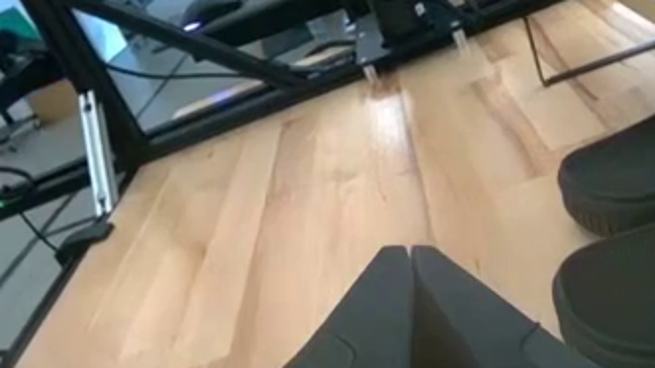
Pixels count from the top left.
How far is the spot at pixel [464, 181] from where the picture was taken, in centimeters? approx. 46.0 centimeters
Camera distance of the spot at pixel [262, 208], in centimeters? approx. 55.7 centimeters
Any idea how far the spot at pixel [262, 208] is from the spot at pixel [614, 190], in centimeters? approx. 30.8 centimeters
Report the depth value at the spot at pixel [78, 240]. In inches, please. approx. 26.0 inches
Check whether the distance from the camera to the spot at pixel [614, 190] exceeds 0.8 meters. nope
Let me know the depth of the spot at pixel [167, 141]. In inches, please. approx. 31.1 inches
